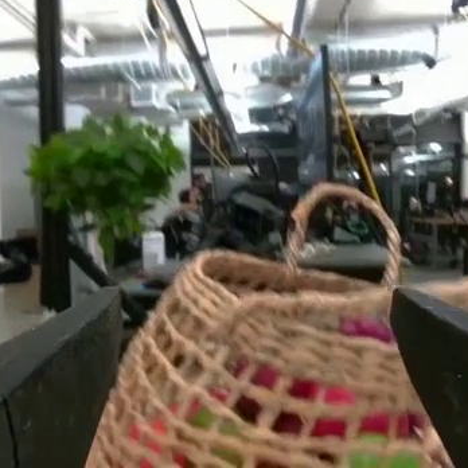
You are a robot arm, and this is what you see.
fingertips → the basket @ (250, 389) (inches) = 7.0
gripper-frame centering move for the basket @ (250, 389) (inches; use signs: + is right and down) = 0.3, 5.2
